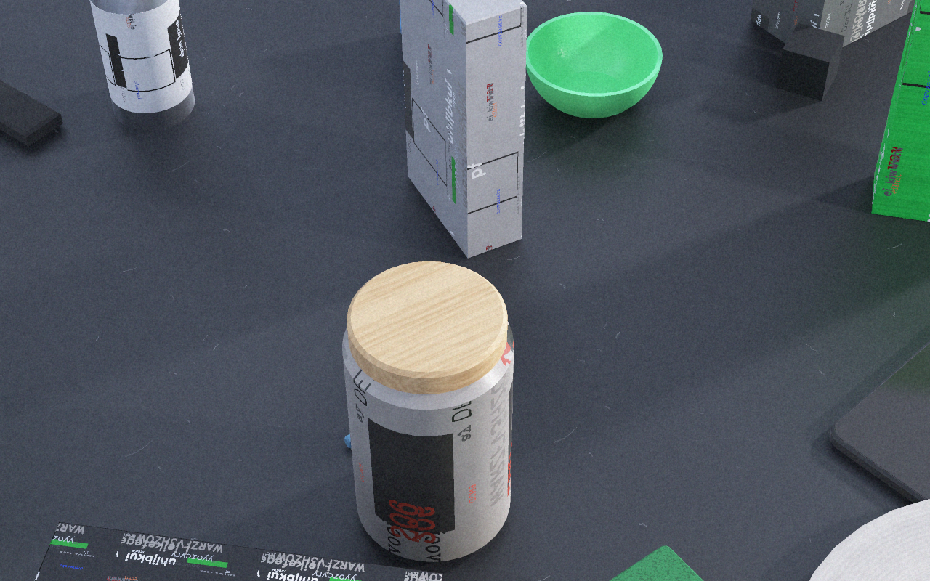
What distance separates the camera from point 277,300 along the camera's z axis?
0.944 meters

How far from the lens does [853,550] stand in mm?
799

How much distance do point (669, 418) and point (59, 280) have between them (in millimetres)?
375

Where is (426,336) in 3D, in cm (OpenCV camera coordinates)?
(-1.8, 2.1, 72.4)

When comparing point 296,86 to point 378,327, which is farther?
point 296,86

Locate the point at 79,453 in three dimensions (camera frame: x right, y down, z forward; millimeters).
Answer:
(-210, 89, 864)

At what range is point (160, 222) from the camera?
0.993 m

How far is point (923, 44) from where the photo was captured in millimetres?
897

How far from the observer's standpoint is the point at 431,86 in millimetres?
923

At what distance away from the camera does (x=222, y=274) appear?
96.0 centimetres

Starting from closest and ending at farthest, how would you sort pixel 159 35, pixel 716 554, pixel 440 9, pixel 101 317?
pixel 716 554 → pixel 440 9 → pixel 101 317 → pixel 159 35

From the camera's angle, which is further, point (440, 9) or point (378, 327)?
point (440, 9)

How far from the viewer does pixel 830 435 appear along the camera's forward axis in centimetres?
86.4

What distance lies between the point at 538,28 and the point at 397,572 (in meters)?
0.472

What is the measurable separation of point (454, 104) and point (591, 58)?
22.0 centimetres

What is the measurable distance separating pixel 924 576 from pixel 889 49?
0.451 metres

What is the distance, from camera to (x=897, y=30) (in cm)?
112.7

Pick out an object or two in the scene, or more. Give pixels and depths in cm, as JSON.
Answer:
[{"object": "cube", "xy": [809, 62], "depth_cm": 105.5}, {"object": "box", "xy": [467, 115], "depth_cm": 88.7}]
